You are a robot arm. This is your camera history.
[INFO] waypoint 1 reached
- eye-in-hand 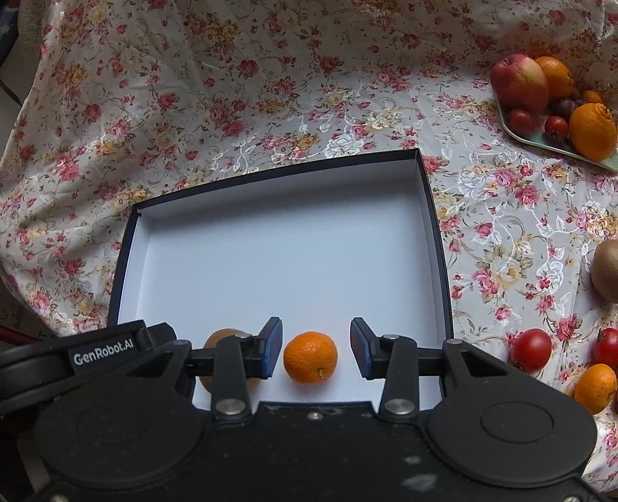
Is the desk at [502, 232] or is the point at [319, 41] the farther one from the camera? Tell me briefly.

the point at [319, 41]

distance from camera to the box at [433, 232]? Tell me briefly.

The camera is 198 millimetres from the box at [433, 232].

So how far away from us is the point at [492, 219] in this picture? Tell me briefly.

It's 225 millimetres away.

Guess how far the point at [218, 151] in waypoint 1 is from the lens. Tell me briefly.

I'd estimate 359 millimetres.

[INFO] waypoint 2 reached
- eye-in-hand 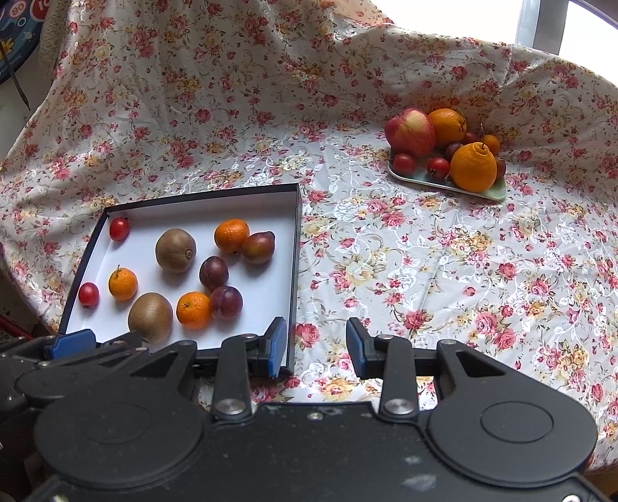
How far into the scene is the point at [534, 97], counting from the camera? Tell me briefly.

Close to 312 millimetres.

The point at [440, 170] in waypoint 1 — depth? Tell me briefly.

I'd say 260 millimetres.

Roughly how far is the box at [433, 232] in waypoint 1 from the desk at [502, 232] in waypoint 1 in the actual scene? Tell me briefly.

roughly 83 millimetres

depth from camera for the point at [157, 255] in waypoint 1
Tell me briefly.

About 304 millimetres.

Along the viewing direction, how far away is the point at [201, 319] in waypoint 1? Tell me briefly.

It's 258 millimetres away.

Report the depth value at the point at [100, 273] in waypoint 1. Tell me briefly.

It's about 306 millimetres away.

